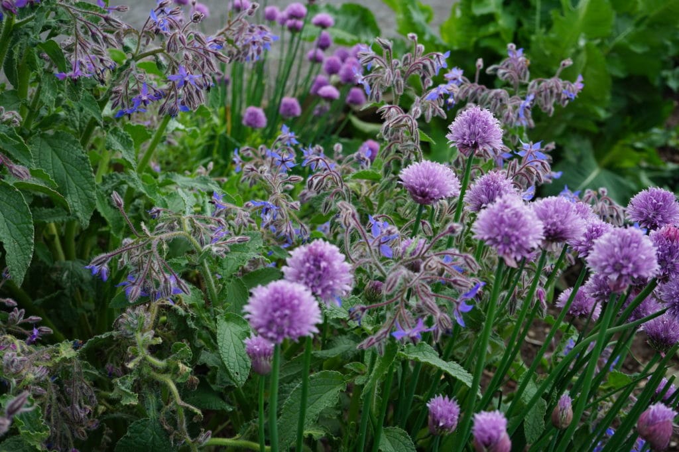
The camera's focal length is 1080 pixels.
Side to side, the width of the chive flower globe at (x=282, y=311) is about 3.4 cm.
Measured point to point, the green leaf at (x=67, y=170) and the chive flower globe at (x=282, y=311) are 29.2 cm apart.
